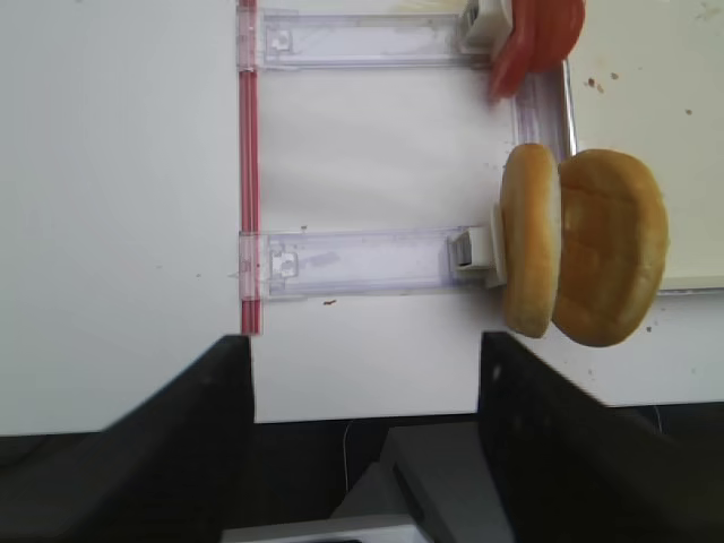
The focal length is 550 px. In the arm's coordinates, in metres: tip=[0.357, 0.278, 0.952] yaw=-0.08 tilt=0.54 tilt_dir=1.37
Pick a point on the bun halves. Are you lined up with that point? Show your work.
Bun halves: pixel (583, 242)
Going straight down, the gripper lands at: (338, 349)
Error right in the image ≈ 0.113 m
Error up in the image ≈ 0.050 m
Image right, in the arm's axes = (cos(yaw), sin(yaw)) = (cos(-0.08), sin(-0.08)) = (0.997, -0.080)
Image up, in the arm's axes = (-sin(yaw), cos(yaw)) = (0.080, 0.997)
Move = error right * image right + error up * image up = 0.113 * (0.997, -0.080) + 0.050 * (0.080, 0.997) = (0.117, 0.041) m
Target = tip + move = (0.357, 0.278) + (0.117, 0.041) = (0.474, 0.319) m
Length of the move = sqrt(0.117^2 + 0.041^2) = 0.124 m
Lined up (within 0.02 m)? 0.124 >= 0.02, so no
